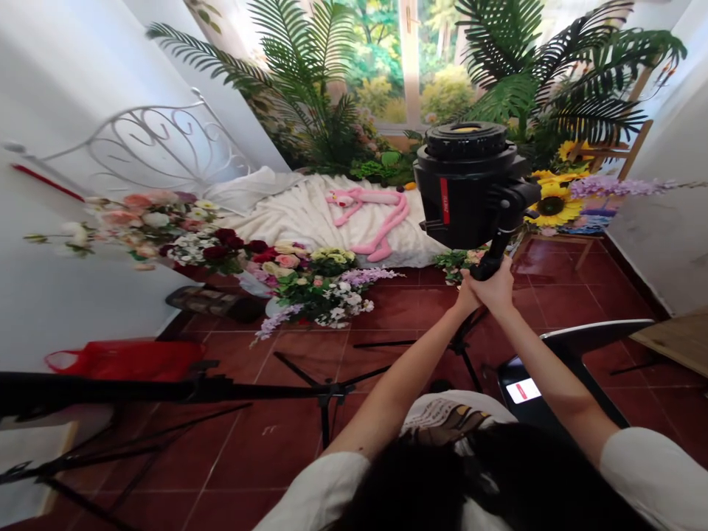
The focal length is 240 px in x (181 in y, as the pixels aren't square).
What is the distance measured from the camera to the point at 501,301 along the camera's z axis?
343 mm

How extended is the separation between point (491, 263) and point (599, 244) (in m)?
2.93

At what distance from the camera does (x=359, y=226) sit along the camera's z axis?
6.185 ft

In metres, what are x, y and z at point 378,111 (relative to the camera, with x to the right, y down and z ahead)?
(0.232, -1.922, 2.282)

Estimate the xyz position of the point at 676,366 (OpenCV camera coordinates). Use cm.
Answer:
(228.7, 101.4, 103.5)

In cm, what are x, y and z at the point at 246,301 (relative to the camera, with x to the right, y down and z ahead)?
(-75.0, 36.0, 218.6)

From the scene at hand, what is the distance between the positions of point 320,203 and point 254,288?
1148 mm

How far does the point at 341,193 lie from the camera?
2099 mm

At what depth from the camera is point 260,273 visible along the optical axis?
68.88 inches

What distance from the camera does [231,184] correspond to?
2537 millimetres

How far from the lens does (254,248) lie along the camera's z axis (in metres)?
1.38

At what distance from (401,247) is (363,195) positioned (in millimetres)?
814

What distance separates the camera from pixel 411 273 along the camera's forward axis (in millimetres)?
1999

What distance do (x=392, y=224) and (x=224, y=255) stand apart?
0.92m

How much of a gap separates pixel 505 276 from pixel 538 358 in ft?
0.59

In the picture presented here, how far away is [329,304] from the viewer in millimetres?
1534

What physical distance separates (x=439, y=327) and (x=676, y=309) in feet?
8.09

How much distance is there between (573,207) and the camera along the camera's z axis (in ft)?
2.60
